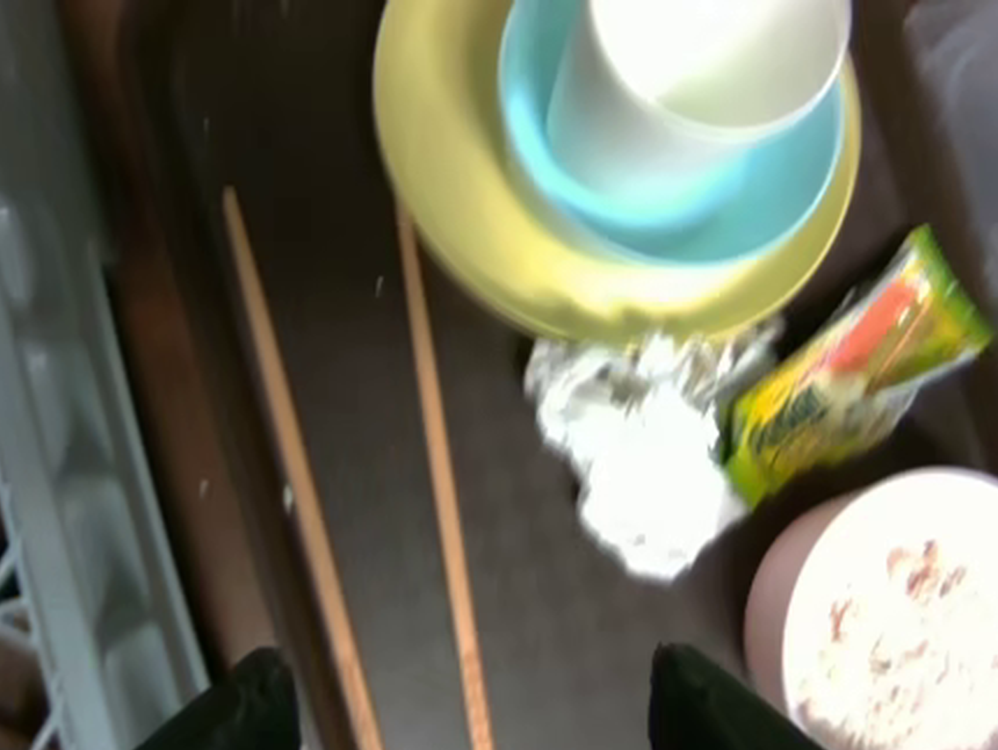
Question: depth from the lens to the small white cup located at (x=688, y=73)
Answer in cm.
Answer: 20.0 cm

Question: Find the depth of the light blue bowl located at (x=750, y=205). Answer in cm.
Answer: 25.6 cm

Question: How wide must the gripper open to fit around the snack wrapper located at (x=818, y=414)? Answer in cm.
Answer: 4.5 cm

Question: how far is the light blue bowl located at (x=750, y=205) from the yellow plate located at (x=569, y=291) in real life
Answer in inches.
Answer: 2.7 in

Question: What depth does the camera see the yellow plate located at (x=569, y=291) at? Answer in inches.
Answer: 10.7 in

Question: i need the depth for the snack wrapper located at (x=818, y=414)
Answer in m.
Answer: 0.287 m

